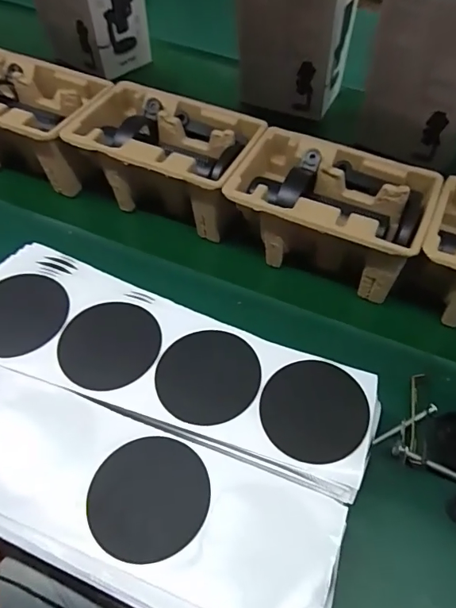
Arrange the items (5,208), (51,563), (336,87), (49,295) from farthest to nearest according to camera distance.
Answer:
1. (336,87)
2. (5,208)
3. (49,295)
4. (51,563)

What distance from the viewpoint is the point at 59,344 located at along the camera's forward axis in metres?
0.440

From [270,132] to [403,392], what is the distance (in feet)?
1.166

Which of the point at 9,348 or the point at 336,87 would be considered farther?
the point at 336,87

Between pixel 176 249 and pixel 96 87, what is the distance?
24.9 cm

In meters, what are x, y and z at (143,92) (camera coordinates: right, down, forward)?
(-0.113, -0.284, 0.647)

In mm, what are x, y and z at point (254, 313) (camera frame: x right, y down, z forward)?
(34, 13, 546)

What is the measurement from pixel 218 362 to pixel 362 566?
0.743 ft

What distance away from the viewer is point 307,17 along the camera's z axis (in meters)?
0.674

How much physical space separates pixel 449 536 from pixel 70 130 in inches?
24.22

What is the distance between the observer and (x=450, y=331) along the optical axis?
530 millimetres

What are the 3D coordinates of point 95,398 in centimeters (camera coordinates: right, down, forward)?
(-11.8, 8.6, 41.2)

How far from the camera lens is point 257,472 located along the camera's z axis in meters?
0.365

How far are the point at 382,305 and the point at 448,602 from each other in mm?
315

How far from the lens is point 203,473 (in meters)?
0.367

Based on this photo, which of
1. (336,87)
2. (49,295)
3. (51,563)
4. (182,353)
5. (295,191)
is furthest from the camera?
(336,87)

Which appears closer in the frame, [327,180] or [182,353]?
[182,353]

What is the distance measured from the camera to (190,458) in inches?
14.73

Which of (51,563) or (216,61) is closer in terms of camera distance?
(51,563)

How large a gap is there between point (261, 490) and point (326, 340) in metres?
0.210

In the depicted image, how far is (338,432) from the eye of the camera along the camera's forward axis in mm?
381

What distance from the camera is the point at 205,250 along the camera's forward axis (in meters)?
0.622

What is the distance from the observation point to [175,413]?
396mm
